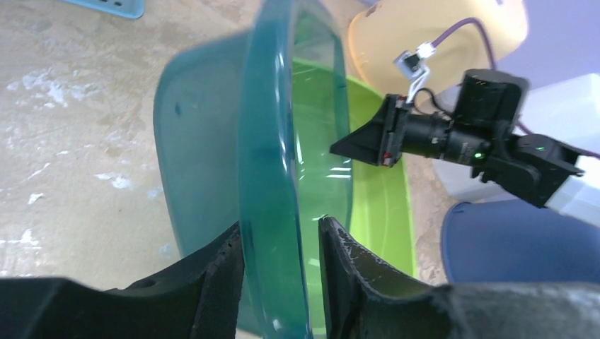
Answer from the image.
**Question:** How far off is the point at [33, 60] from whoever took this picture? Reply in plain English.
**Answer:** From where the picture was taken, the point at [33, 60] is about 12.5 inches away.

**Question:** If you stretched a string from the point at [33, 60] straight to the point at [276, 306], how long would it be? Reply in plain English.
**Answer:** The vector from the point at [33, 60] to the point at [276, 306] has a length of 14.7 inches.

**Question:** Does the point at [372, 123] or the point at [502, 63] sit farther from the camera? Reply in plain English.
**Answer:** Comparing the point at [372, 123] with the point at [502, 63], the object at greater depth is the point at [502, 63].

**Question:** Any idea how far the point at [274, 102] is from the point at [502, 63]? Reply in plain English.
**Answer:** The point at [274, 102] and the point at [502, 63] sit about 35.8 inches from each other.

**Question:** Estimate the depth separation of the point at [416, 93] relative to the point at [274, 102]. Reply in plain English.
**Answer:** The distance from the camera to the point at [416, 93] minus the distance to the point at [274, 102] comes out to 10.7 inches.

**Question:** distance camera the point at [276, 306]
Reply in plain English.
**Answer:** From the viewpoint of this photo, the point at [276, 306] is 5.4 inches away.

**Question:** Tell me the distance between the camera and the point at [78, 37]. Reply in plain English.
**Answer:** The point at [78, 37] sits 13.6 inches from the camera.

